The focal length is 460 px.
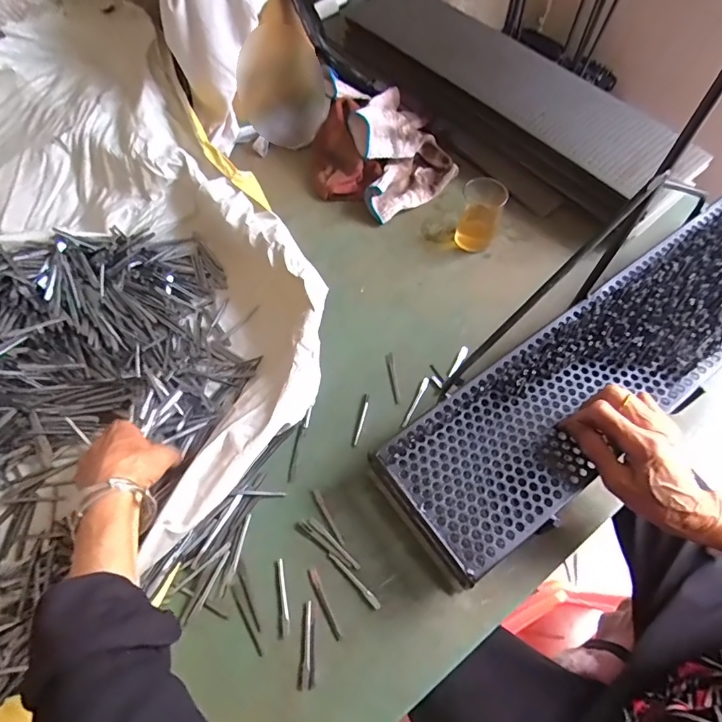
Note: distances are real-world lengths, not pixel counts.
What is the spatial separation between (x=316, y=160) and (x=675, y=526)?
0.657m

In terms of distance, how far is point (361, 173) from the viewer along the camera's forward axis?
27.28 inches

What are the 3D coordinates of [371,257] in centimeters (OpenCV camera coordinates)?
(1.6, -14.8, 65.3)

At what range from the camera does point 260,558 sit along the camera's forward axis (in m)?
0.459

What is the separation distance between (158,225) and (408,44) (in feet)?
1.871

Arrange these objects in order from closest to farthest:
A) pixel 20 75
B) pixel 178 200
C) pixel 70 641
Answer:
pixel 70 641 < pixel 178 200 < pixel 20 75

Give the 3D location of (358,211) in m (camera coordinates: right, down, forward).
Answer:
(-0.003, -0.223, 0.685)

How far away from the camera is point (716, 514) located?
1.252 feet

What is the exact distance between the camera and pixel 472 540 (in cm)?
39.8

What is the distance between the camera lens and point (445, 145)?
74.2 centimetres

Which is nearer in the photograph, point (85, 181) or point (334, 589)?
point (334, 589)

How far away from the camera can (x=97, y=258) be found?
0.593m

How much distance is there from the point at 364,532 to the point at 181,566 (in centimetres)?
18.4

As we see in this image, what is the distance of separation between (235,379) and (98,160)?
42.1 centimetres

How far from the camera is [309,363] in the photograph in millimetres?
493

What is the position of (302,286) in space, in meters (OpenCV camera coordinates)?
(-0.068, -0.087, 0.538)

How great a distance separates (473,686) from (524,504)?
0.205 m

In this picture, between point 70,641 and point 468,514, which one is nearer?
point 70,641

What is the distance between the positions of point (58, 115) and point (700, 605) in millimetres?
1061

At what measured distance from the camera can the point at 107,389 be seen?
1.759 ft

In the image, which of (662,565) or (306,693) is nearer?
(306,693)

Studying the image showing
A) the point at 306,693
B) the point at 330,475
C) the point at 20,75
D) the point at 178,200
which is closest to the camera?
the point at 306,693

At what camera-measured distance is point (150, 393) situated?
20.65 inches
